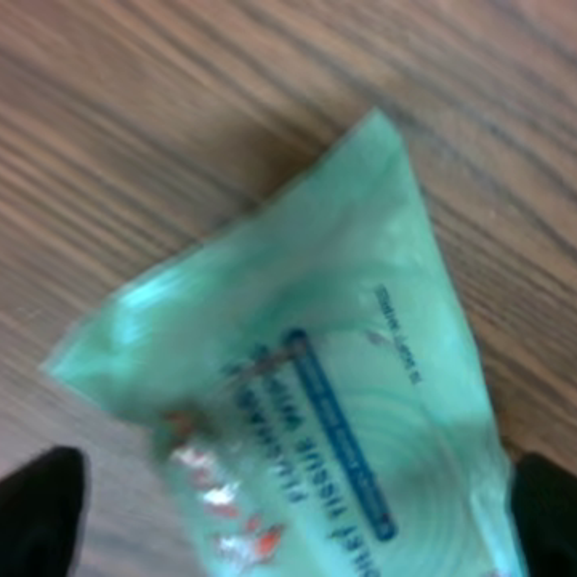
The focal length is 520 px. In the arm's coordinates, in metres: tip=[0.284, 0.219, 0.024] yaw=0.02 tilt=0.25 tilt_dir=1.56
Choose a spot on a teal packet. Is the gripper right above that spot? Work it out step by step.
Teal packet: at (282, 350)
Spot straight below the gripper: (300, 412)
Error right in the picture ≈ -0.005 m
Error up in the picture ≈ 0.015 m
Picture right, in the arm's axes = (cos(yaw), sin(yaw)) = (cos(0.02), sin(0.02)) = (1.000, 0.020)
Picture up, in the arm's axes = (-sin(yaw), cos(yaw)) = (-0.020, 1.000)
Move = error right × picture right + error up × picture up = -0.005 × (1.000, 0.020) + 0.015 × (-0.020, 1.000) = (-0.005, 0.015) m
Target = tip + move = (0.284, 0.219) + (-0.005, 0.015) = (0.279, 0.234) m
Length of the move = √((-0.005)² + 0.015²) = 0.016 m
Lined up (within 0.02 m)? 0.016 < 0.02, so yes
